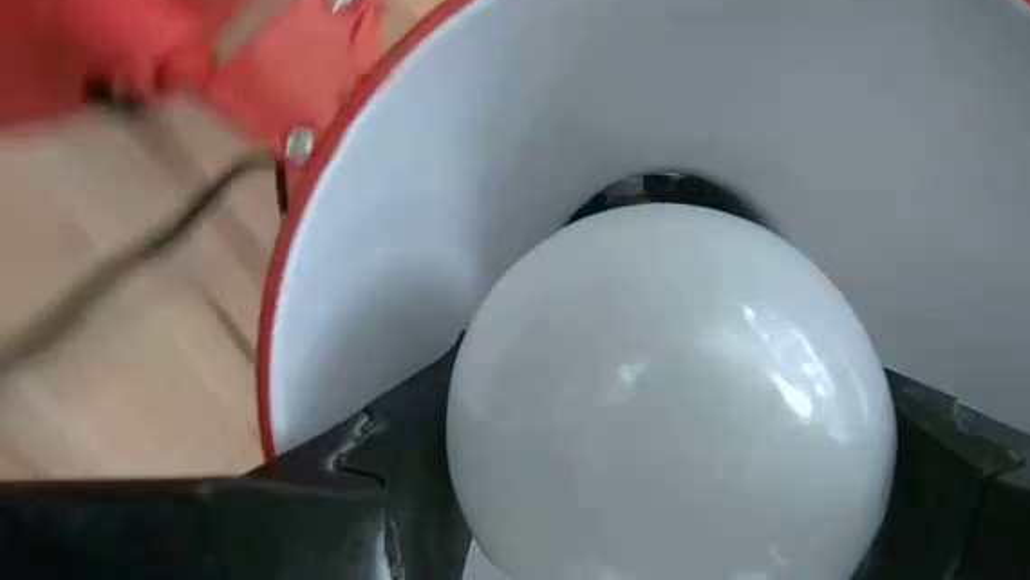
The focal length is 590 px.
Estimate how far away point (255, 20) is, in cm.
19.0
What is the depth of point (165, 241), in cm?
19.2
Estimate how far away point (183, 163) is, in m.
0.191
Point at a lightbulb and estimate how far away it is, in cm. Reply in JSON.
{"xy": [673, 389], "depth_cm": 6.8}
